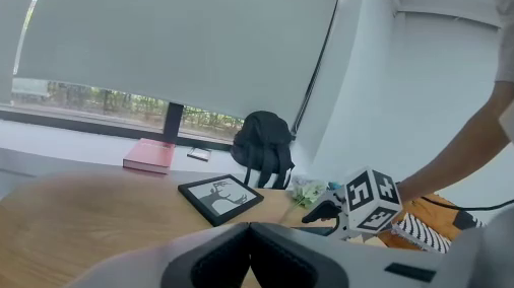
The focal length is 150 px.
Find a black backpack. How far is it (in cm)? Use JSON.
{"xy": [263, 148], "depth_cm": 84.6}
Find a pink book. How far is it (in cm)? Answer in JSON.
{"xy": [149, 154], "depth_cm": 54.9}
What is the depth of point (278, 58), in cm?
86.2
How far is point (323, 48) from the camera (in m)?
1.020
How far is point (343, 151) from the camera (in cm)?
130.9
